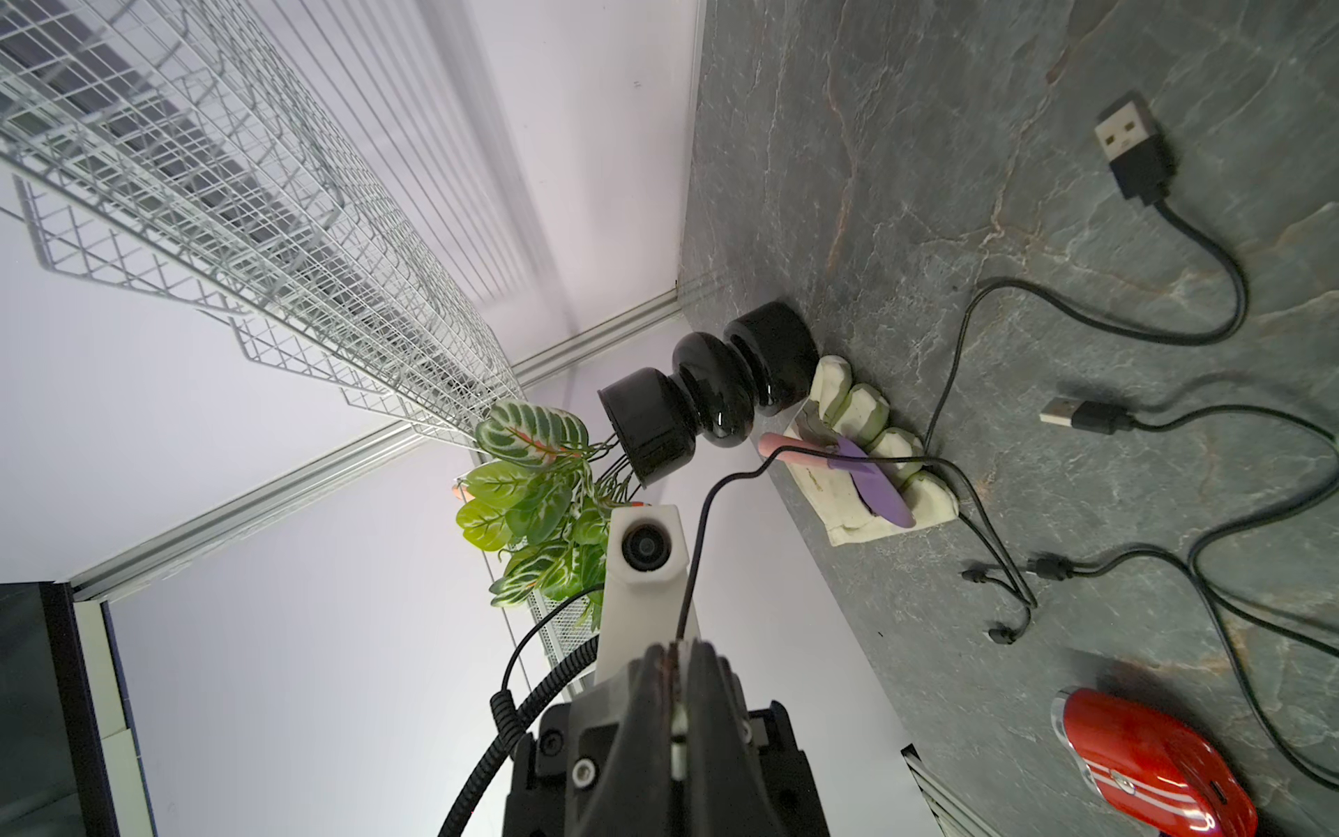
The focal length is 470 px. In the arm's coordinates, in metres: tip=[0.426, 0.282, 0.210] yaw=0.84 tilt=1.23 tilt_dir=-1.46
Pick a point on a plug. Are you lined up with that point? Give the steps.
Plug: pixel (1132, 141)
Spot straight below the gripper: (675, 674)
Error right in the image: about -0.057 m (measured in the arm's xy plane; from this camera angle, the point appears right of the landing spot)
Error up in the image: about -0.010 m (measured in the arm's xy plane; from this camera angle, the point appears above the landing spot)
Image right, in the arm's axes = (cos(yaw), sin(yaw)) = (cos(0.84), sin(0.84)) = (0.667, 0.745)
Image up, in the arm's axes = (-sin(yaw), cos(yaw)) = (-0.745, 0.667)
Move = error right * image right + error up * image up = -0.057 * (0.667, 0.745) + (-0.010) * (-0.745, 0.667) = (-0.031, -0.049) m
New position = tip + move = (0.426, 0.282) + (-0.031, -0.049) = (0.395, 0.233) m
Length of the move = sqrt((-0.031)^2 + (-0.049)^2) = 0.058 m
Lined up (within 0.02 m)? 0.058 >= 0.02, so no
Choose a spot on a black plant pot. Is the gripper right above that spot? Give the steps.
Black plant pot: pixel (746, 373)
Spot straight below the gripper: (675, 674)
Error right in the image: about -0.124 m (measured in the arm's xy plane; from this camera angle, the point appears right of the landing spot)
Error up in the image: about -0.266 m (measured in the arm's xy plane; from this camera angle, the point appears above the landing spot)
Image right, in the arm's axes = (cos(yaw), sin(yaw)) = (cos(0.84), sin(0.84)) = (0.667, 0.745)
Image up, in the arm's axes = (-sin(yaw), cos(yaw)) = (-0.745, 0.667)
Move = error right * image right + error up * image up = -0.124 * (0.667, 0.745) + (-0.266) * (-0.745, 0.667) = (0.115, -0.270) m
New position = tip + move = (0.426, 0.282) + (0.115, -0.270) = (0.541, 0.012) m
Length of the move = sqrt(0.115^2 + (-0.270)^2) = 0.293 m
Lined up (within 0.02 m)? 0.293 >= 0.02, so no
